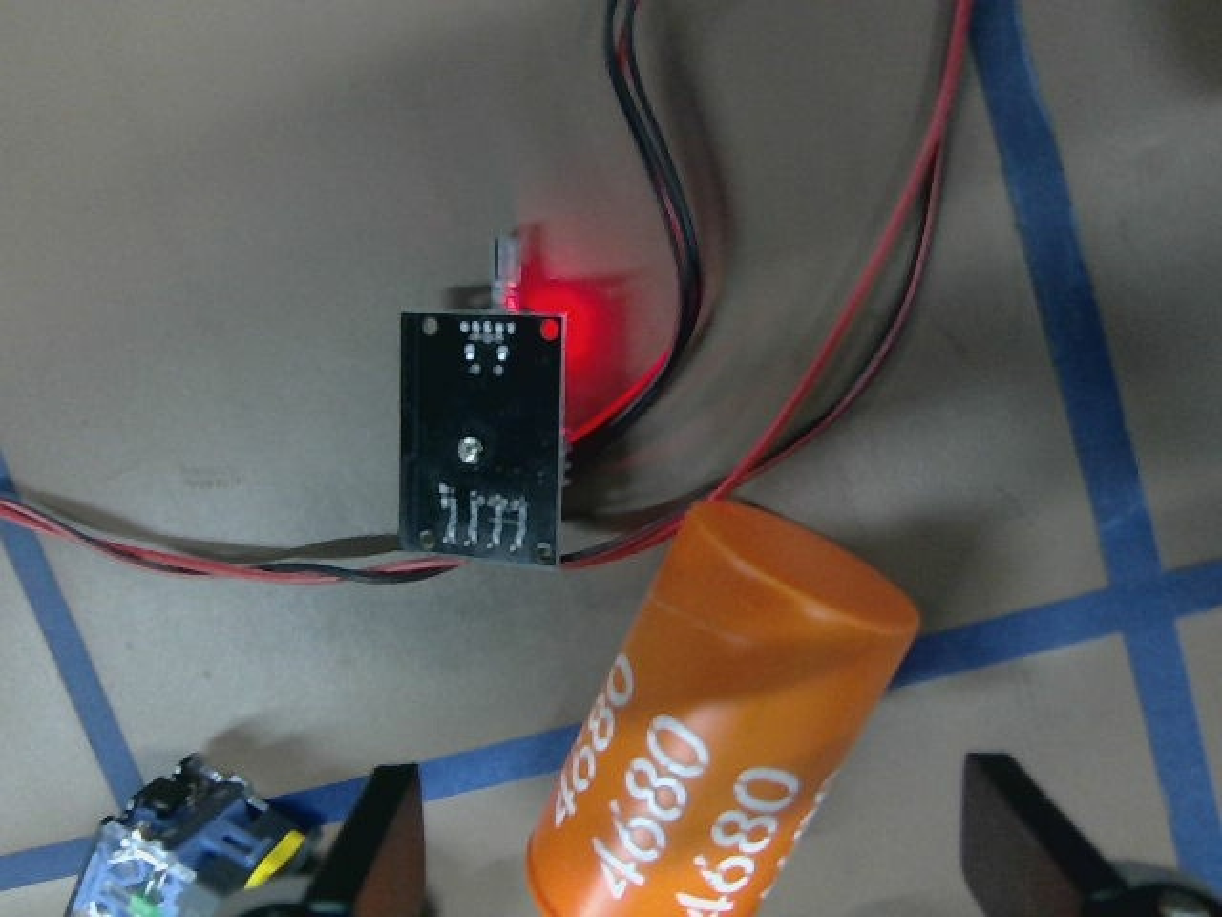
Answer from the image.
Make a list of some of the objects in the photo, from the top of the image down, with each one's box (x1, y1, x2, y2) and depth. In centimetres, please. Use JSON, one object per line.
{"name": "red and black wire", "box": [0, 0, 972, 585], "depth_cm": 18.7}
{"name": "black circuit board", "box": [401, 311, 563, 565], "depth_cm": 17.7}
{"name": "orange cylindrical battery", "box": [527, 502, 918, 917], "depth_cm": 15.3}
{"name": "blue electronic component", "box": [65, 757, 311, 917], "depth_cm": 20.3}

